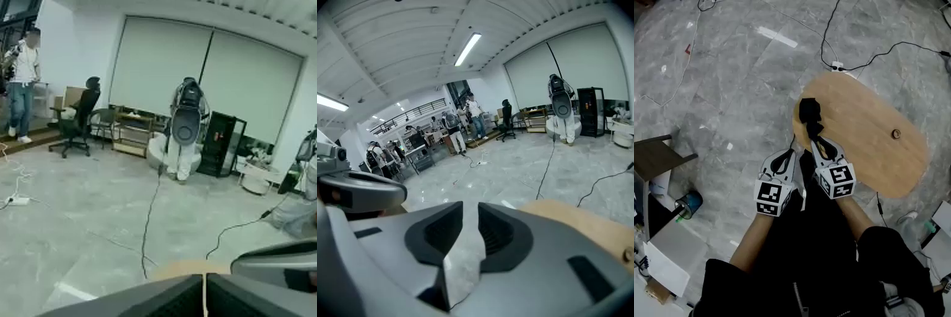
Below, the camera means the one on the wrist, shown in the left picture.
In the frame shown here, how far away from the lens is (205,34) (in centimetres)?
299.6

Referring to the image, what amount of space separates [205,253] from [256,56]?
3.360 metres

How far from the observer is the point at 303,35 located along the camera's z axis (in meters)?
2.288

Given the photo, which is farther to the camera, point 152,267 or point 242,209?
point 242,209

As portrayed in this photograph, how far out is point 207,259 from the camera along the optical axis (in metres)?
1.155

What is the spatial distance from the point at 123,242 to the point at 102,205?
515 millimetres

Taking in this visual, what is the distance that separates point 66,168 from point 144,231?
57.03 inches

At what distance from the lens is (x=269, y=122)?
9.756 feet

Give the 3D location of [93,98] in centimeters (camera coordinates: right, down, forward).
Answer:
(-93.1, -85.8, 260.4)

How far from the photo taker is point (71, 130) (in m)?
2.580

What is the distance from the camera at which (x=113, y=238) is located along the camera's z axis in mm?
1267

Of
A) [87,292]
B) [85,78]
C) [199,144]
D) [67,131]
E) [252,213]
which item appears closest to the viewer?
[87,292]

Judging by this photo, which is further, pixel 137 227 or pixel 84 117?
pixel 84 117

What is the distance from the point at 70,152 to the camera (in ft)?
9.356

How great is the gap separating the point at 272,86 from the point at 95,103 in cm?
297.8

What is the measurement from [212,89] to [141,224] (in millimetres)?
2724

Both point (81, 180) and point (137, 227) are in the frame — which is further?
point (81, 180)

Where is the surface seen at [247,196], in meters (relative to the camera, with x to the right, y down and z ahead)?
(1.284, 0.529, 2.367)

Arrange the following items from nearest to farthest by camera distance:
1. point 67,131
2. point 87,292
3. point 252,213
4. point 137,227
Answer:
point 87,292, point 137,227, point 252,213, point 67,131

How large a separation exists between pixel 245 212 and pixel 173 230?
100.5 centimetres

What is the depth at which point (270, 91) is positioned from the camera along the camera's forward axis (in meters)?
2.861

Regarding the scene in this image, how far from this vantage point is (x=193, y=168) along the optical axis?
2.768 metres

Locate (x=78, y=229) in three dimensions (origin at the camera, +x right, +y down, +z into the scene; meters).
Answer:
(-0.630, 0.512, 1.302)
